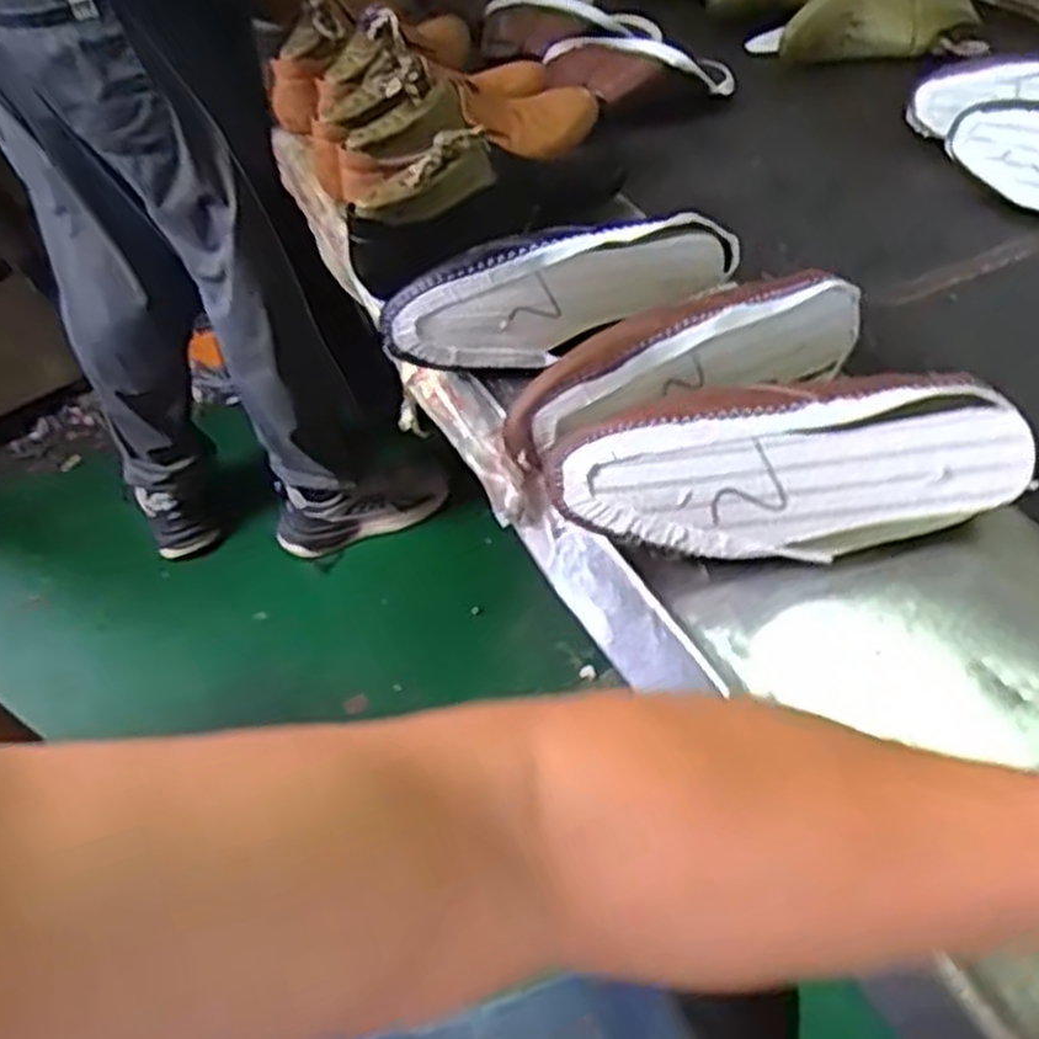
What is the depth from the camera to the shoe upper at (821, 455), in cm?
54.2
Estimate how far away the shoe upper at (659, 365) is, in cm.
60.5
